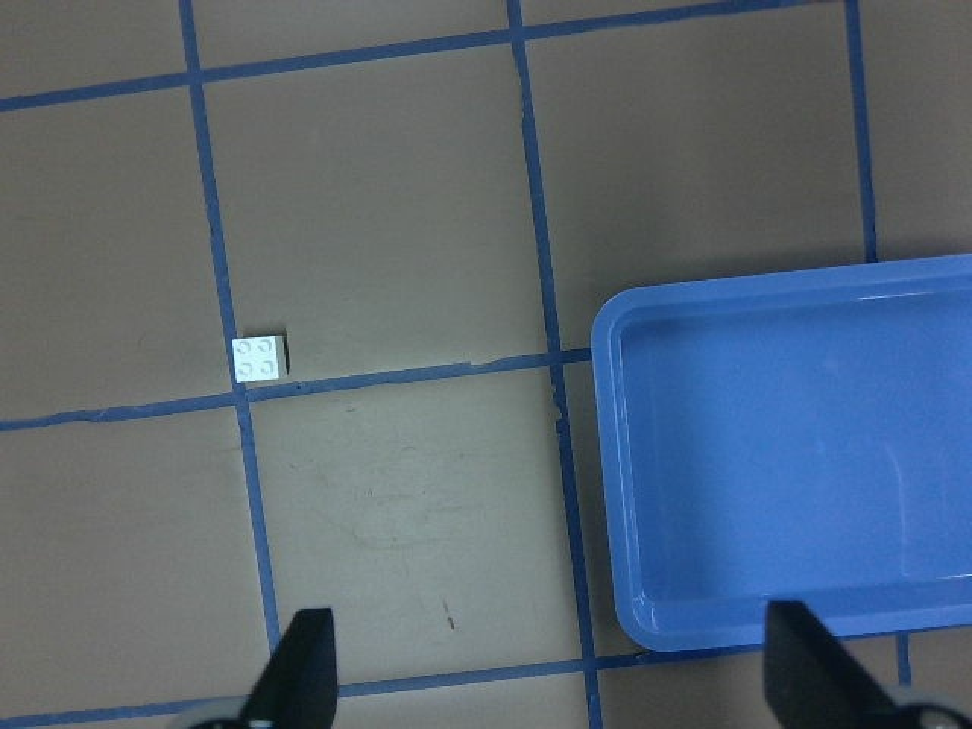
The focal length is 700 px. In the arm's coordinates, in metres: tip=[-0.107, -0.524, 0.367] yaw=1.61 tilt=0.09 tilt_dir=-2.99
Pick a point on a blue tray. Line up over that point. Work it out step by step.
Blue tray: at (784, 413)
Going straight down, the gripper lands at: (516, 432)
Error right in the image ~ 0.202 m
Error up in the image ~ 0.010 m
Image right, in the arm's axes = (cos(yaw), sin(yaw)) = (cos(1.61), sin(1.61)) = (-0.039, 0.999)
Image up, in the arm's axes = (-sin(yaw), cos(yaw)) = (-0.999, -0.039)
Move = error right * image right + error up * image up = 0.202 * (-0.039, 0.999) + 0.010 * (-0.999, -0.039) = (-0.018, 0.201) m
Goal = tip + move = (-0.107, -0.524) + (-0.018, 0.201) = (-0.125, -0.323) m
Distance to move = sqrt((-0.018)**2 + 0.201**2) = 0.202 m
Lined up already (within 0.02 m)? 0.202 >= 0.02, so no
